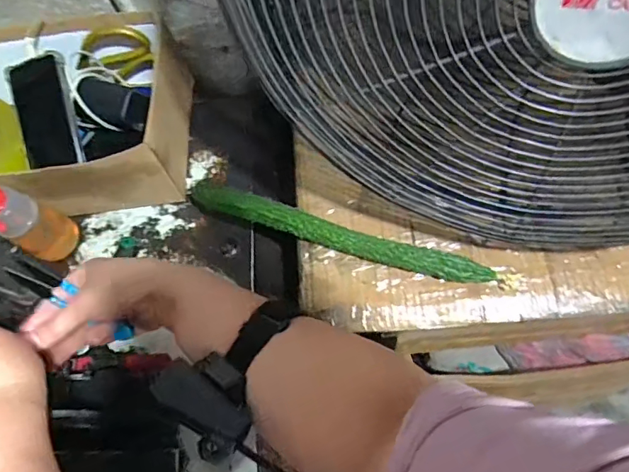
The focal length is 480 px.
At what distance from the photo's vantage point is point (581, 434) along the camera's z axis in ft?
0.755

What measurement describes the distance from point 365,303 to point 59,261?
348mm

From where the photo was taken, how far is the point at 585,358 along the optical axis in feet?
2.536

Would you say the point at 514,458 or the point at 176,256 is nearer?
the point at 514,458

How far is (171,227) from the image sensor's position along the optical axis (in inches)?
22.04

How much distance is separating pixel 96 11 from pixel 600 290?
69.0 cm

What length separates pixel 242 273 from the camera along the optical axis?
0.526 metres

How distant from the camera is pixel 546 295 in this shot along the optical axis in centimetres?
43.4

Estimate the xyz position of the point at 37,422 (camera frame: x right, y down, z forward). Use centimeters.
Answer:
(-15.6, 10.5, 27.9)

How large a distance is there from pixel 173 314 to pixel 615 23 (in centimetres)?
34.1

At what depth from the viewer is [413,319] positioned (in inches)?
17.34

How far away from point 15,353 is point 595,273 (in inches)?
18.44

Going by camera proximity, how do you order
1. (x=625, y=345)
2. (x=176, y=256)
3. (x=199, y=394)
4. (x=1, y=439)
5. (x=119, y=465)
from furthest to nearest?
(x=625, y=345), (x=176, y=256), (x=119, y=465), (x=199, y=394), (x=1, y=439)

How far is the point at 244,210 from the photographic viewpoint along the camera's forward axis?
49.1 cm

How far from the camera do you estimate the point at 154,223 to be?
0.565 m

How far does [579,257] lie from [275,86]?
32.0 cm

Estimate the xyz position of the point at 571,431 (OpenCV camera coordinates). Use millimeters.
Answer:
(129, 98, 232)

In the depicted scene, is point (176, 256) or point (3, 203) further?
point (176, 256)

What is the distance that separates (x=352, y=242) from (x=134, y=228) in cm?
26.8

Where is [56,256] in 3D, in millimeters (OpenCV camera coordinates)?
(-287, 23, 550)

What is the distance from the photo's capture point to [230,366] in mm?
338

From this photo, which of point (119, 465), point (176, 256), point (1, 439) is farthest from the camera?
point (176, 256)

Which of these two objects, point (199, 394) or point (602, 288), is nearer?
point (199, 394)
